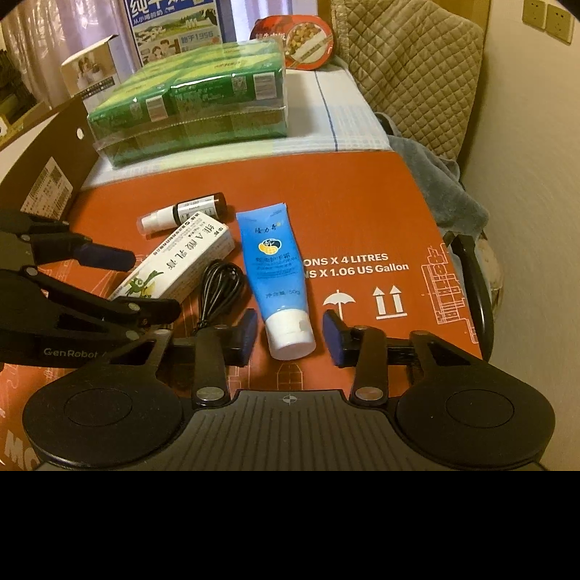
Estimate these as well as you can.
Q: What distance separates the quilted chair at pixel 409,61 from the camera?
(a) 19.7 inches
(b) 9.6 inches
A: (a) 19.7 inches
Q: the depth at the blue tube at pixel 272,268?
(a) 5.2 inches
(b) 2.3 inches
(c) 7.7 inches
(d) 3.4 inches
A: (c) 7.7 inches
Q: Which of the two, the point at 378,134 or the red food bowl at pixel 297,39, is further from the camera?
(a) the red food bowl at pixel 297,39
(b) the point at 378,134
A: (a) the red food bowl at pixel 297,39
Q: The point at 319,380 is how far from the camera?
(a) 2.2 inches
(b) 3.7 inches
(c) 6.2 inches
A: (c) 6.2 inches
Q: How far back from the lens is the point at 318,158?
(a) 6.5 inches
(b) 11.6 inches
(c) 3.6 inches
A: (b) 11.6 inches
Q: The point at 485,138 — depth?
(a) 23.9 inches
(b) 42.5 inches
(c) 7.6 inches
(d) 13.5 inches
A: (a) 23.9 inches
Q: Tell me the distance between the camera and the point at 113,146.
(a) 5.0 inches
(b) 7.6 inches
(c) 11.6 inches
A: (c) 11.6 inches
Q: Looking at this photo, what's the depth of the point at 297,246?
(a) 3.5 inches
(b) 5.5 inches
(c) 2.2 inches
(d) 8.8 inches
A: (d) 8.8 inches
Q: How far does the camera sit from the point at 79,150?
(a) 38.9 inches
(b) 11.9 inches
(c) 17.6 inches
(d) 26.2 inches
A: (b) 11.9 inches
